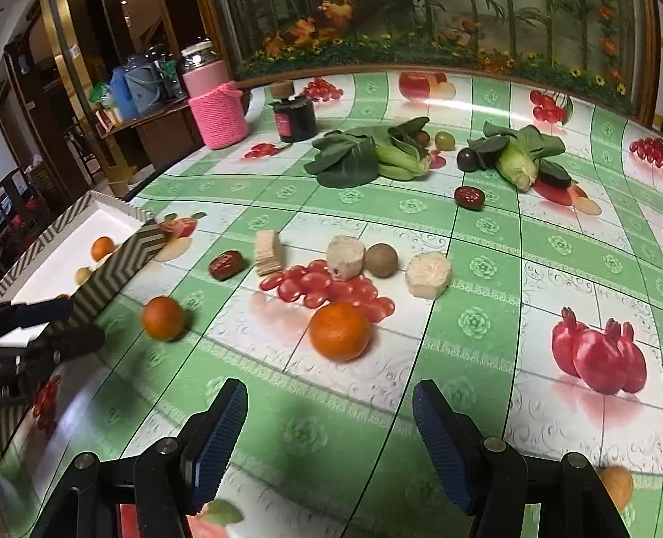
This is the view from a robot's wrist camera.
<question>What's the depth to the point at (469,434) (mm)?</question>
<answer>Estimated at 74 mm.</answer>
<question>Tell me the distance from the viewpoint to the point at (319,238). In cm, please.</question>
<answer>It's about 24.7 cm away.</answer>
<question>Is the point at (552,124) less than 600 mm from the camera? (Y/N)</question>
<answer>Y</answer>
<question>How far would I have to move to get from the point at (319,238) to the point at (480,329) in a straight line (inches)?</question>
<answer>Approximately 5.5 in.</answer>
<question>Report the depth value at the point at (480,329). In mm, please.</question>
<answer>Approximately 168 mm.</answer>
